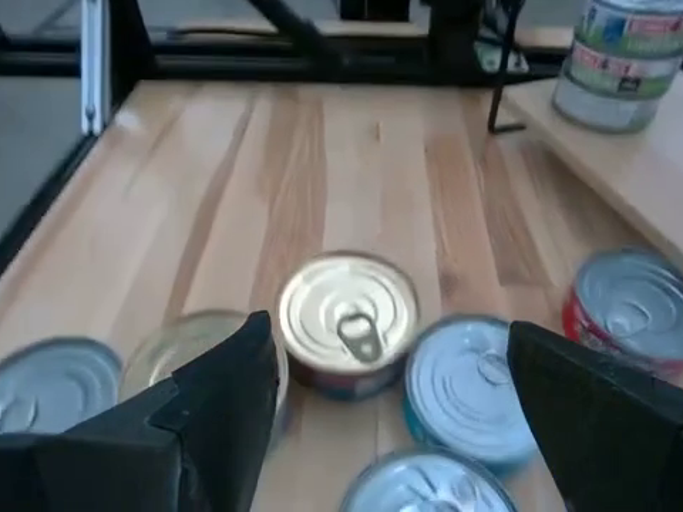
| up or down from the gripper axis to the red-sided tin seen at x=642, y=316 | down |
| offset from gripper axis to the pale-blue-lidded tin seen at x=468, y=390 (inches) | right: 2.0 and down: 3.8 |
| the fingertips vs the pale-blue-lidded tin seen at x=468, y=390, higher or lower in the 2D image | higher |
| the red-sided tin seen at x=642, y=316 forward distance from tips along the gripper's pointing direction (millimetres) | 154 |
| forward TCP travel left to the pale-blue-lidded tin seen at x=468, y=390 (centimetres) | 11.0 |
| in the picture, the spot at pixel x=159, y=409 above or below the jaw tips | below |
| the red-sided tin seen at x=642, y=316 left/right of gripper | right |
